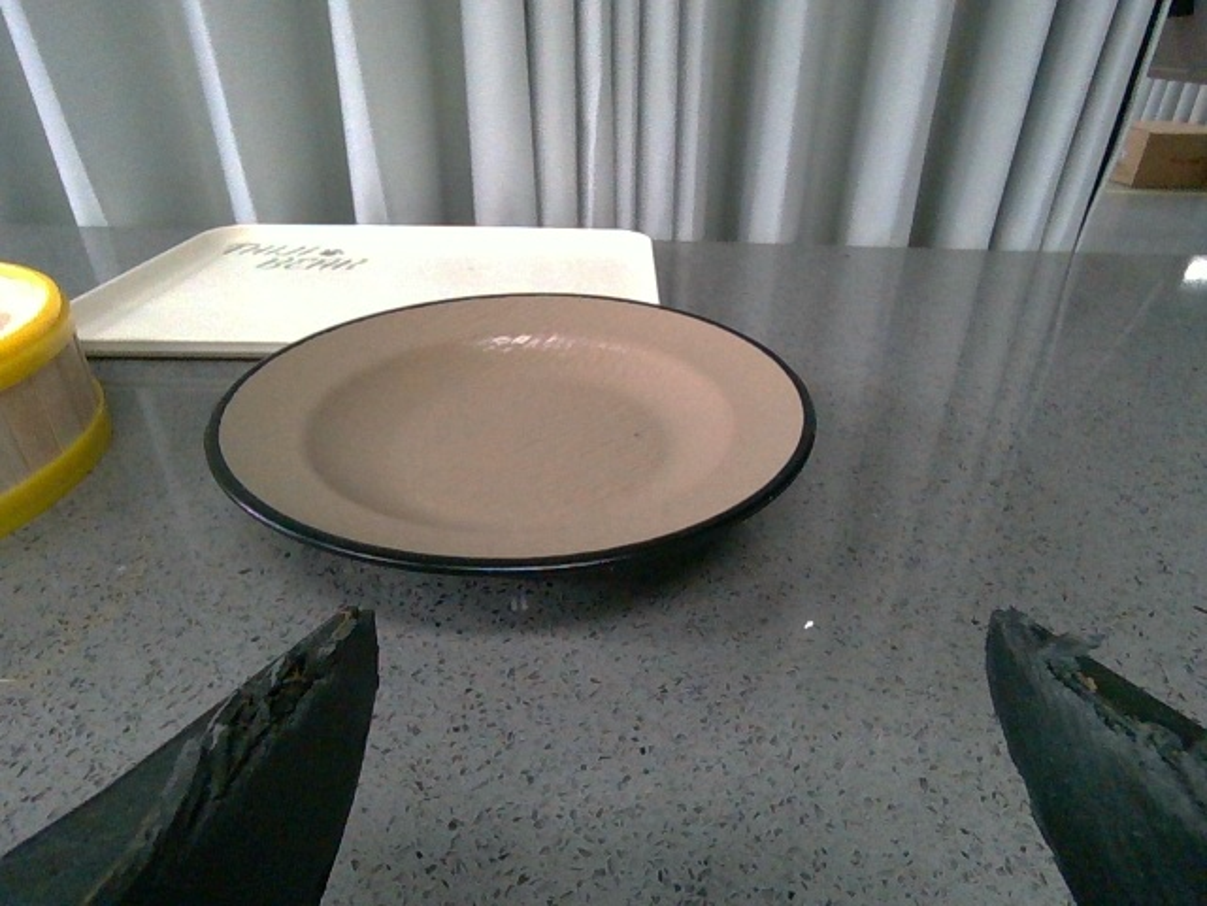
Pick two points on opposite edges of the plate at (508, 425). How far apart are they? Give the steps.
Real span ≈ 21.2 cm
Opposite edges: (206, 434), (813, 434)
Span in the image = 813 − 206 = 607 px
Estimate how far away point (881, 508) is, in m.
0.31
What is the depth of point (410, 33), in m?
0.64
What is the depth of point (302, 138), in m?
0.69
